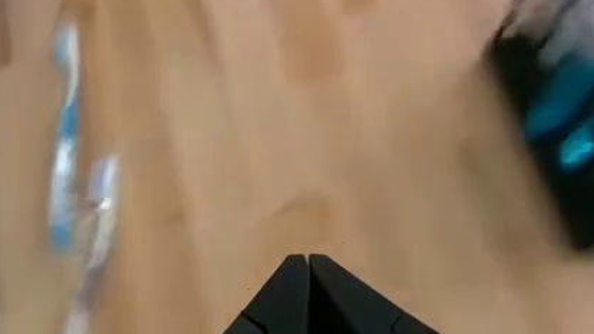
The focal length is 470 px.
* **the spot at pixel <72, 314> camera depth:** 28.1 cm
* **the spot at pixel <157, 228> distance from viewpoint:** 30.3 cm
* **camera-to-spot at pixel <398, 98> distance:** 33.6 cm
